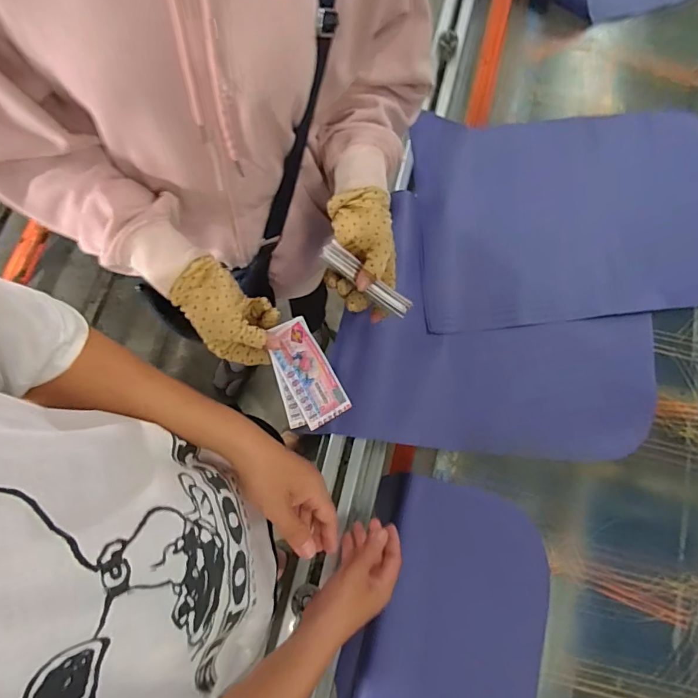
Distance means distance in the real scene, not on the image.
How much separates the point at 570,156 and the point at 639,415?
0.486 meters

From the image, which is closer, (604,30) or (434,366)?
(434,366)

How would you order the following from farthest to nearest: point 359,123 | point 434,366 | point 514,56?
point 514,56
point 434,366
point 359,123

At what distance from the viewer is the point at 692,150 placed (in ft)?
2.649

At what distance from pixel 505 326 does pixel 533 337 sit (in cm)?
4.8

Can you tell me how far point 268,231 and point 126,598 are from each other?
489mm

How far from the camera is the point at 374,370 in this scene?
66.5 centimetres

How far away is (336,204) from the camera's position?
540 millimetres

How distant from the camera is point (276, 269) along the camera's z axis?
73.8 centimetres

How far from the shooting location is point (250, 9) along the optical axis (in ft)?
1.353

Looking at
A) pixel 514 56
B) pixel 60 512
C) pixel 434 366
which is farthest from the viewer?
pixel 514 56

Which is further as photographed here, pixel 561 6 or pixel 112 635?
pixel 561 6

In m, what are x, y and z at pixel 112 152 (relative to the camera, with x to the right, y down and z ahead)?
(-0.249, -0.205, 0.487)

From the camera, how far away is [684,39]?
918 millimetres

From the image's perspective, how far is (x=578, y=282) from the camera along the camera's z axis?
721 mm

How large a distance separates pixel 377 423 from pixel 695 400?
507mm

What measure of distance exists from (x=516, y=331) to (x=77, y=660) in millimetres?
654

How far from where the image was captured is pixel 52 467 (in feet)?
0.795

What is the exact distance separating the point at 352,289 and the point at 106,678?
0.435 meters

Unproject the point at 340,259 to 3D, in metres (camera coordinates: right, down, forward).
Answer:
(-0.009, -0.105, 0.528)

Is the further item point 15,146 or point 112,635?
point 15,146

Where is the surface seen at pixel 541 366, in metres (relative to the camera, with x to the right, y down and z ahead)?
(0.307, 0.029, 0.672)

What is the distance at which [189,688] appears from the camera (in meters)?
0.333
